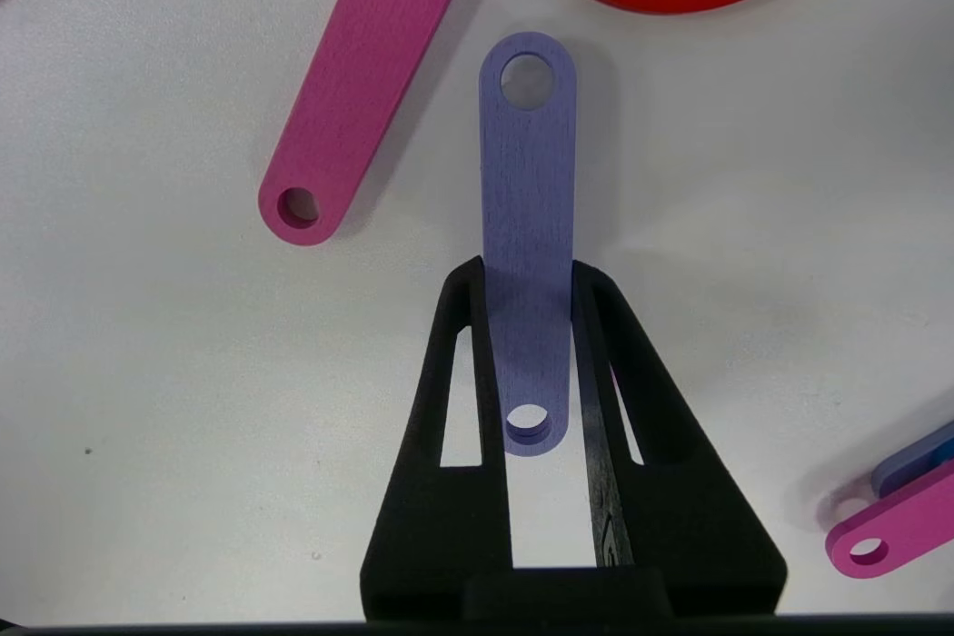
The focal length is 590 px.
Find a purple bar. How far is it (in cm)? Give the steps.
Position in the image: (526, 227)
Edges: (527, 32), (527, 456)
Apparent size = 456 − 32 = 424 px
Real size ≈ 8.7 cm
Distance from the camera = focal length × real size / apparent size = 590 × 8.7 / 424 = 12.1 cm
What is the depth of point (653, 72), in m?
0.118
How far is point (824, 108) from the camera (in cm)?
11.9
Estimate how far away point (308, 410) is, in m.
0.152
